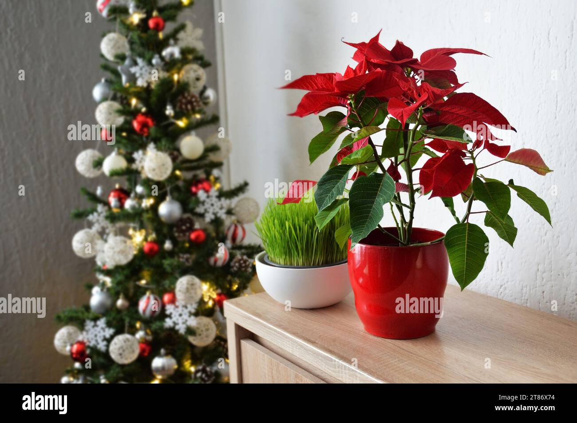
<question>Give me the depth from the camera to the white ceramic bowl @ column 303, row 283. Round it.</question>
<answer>1.2 meters</answer>
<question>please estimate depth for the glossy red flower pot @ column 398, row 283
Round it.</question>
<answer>1.1 meters</answer>
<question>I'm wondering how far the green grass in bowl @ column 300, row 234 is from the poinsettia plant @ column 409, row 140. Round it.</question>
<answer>0.3 meters</answer>
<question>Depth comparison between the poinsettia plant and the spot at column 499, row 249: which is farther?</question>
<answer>the spot at column 499, row 249</answer>
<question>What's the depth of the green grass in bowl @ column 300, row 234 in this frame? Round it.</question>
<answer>1.2 meters</answer>
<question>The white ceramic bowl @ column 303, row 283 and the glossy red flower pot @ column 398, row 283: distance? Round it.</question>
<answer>0.2 meters</answer>
